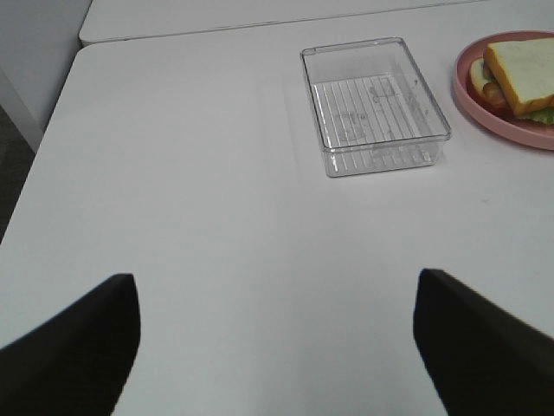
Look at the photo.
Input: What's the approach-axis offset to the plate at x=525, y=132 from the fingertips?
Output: 0.351 m
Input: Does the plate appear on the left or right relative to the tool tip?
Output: right
